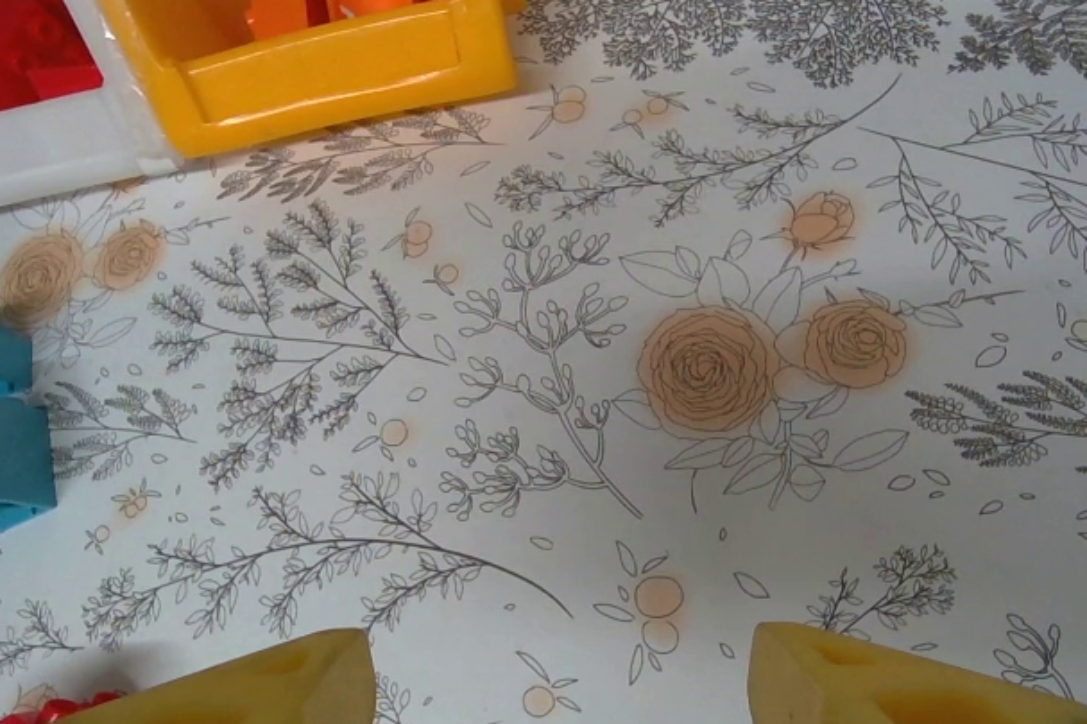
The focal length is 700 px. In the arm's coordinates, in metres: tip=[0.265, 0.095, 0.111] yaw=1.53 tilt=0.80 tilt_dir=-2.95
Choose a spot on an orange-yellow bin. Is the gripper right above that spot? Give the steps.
Orange-yellow bin: pixel (333, 61)
Going straight down, the gripper lands at: (649, 646)
Error right in the picture ≈ -0.082 m
Error up in the picture ≈ 0.174 m
Picture right, in the arm's axes = (cos(yaw), sin(yaw)) = (cos(1.53), sin(1.53)) = (0.041, 0.999)
Picture up, in the arm's axes = (-sin(yaw), cos(yaw)) = (-0.999, 0.041)
Move = error right × picture right + error up × picture up = -0.082 × (0.041, 0.999) + 0.174 × (-0.999, 0.041) = (-0.177, -0.075) m
New position = tip + move = (0.265, 0.095) + (-0.177, -0.075) = (0.088, 0.020) m
Distance to move = √((-0.177)² + (-0.075)²) = 0.192 m
Lined up (within 0.02 m)? 0.192 ≥ 0.02, so no
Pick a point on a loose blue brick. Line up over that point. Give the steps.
Loose blue brick: pixel (8, 448)
Going straight down, the gripper lands at: (649, 646)
Error right in the picture ≈ -0.209 m
Error up in the picture ≈ 0.066 m
Picture right, in the arm's axes = (cos(yaw), sin(yaw)) = (cos(1.53), sin(1.53)) = (0.041, 0.999)
Picture up, in the arm's axes = (-sin(yaw), cos(yaw)) = (-0.999, 0.041)
Move = error right × picture right + error up × picture up = -0.209 × (0.041, 0.999) + 0.066 × (-0.999, 0.041) = (-0.075, -0.206) m
New position = tip + move = (0.265, 0.095) + (-0.075, -0.206) = (0.190, -0.111) m
Distance to move = √((-0.075)² + (-0.206)²) = 0.219 m
Already lined up (within 0.02 m)? 0.219 ≥ 0.02, so no
